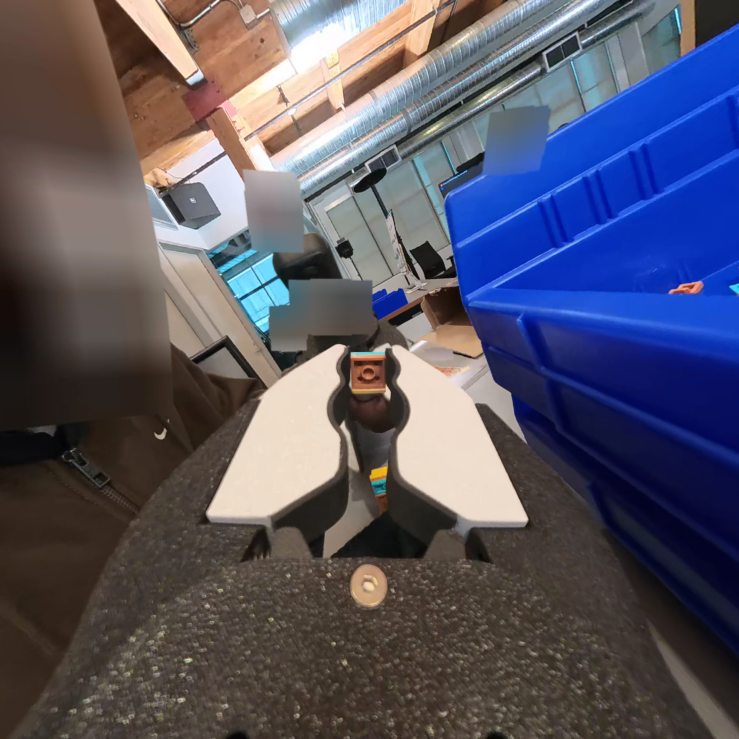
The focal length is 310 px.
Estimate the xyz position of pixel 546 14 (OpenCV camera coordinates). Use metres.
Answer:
(2.271, -4.554, 3.981)

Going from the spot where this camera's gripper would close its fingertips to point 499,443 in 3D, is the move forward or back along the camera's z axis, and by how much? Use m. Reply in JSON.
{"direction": "back", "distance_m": 0.063}

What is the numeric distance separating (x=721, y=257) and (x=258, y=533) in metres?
0.24

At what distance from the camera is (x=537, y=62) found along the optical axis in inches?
194.28

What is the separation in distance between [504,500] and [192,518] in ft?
0.21

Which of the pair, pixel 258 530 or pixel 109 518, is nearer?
pixel 258 530

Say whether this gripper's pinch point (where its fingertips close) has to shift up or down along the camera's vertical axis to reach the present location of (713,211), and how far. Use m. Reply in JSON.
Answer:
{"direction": "up", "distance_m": 0.069}

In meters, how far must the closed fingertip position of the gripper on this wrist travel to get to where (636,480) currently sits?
0.10

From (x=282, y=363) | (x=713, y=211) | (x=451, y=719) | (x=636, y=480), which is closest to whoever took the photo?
(x=451, y=719)

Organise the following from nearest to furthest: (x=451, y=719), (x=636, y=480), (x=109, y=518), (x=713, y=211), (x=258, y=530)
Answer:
(x=451, y=719), (x=258, y=530), (x=636, y=480), (x=713, y=211), (x=109, y=518)

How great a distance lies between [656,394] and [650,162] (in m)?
0.15

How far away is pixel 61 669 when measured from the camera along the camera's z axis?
0.04 metres

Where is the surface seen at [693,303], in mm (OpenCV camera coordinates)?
(64, -13, 61)

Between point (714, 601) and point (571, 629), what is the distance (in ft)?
0.27

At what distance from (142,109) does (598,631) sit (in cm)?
404.5

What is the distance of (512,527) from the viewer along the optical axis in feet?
0.21

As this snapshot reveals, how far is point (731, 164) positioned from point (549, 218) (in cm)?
8.6

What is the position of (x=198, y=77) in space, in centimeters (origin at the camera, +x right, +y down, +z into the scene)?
(-141.0, -241.1, 256.1)

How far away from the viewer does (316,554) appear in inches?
9.07

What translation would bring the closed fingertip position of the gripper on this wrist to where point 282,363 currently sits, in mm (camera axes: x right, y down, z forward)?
(-1264, -73, 4371)

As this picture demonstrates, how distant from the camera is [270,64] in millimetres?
2620

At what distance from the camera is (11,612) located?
0.15 meters

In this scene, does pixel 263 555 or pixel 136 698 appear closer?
pixel 136 698

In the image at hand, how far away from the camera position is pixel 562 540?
2.40 inches

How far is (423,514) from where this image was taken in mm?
69

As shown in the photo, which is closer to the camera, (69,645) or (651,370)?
(651,370)

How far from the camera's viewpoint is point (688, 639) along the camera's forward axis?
0.363ft
